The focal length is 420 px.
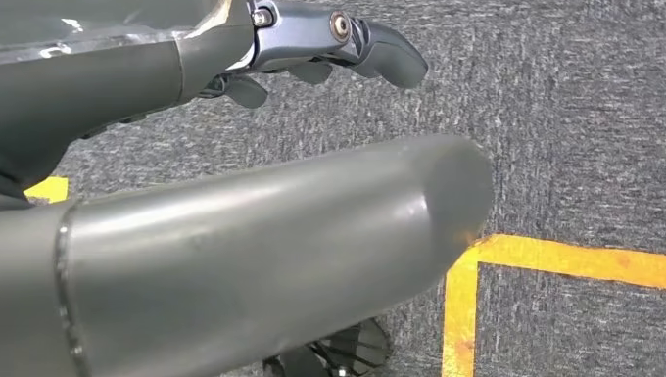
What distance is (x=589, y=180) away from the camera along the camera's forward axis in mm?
631

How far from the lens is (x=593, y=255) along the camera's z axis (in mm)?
624

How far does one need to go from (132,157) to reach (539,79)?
0.713 m

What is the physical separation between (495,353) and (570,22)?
52.2cm

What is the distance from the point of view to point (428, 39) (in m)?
0.693

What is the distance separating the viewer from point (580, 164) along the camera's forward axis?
635mm

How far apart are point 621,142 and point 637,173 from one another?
50 mm

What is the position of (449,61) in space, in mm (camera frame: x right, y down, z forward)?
(187, -206, 682)

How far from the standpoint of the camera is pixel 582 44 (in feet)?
2.118

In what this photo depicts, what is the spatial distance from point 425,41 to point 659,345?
558 millimetres

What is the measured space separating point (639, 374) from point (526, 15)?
55.1 cm

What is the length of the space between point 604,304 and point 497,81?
0.363 meters

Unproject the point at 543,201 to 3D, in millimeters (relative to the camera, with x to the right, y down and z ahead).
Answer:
(316, 19, 643)

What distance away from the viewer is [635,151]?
621mm

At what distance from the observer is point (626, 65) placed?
631 millimetres

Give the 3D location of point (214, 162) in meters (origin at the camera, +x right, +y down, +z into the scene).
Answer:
(-0.211, -0.047, 0.746)

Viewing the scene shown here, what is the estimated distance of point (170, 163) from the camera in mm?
759

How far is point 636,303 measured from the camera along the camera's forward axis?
60.8cm
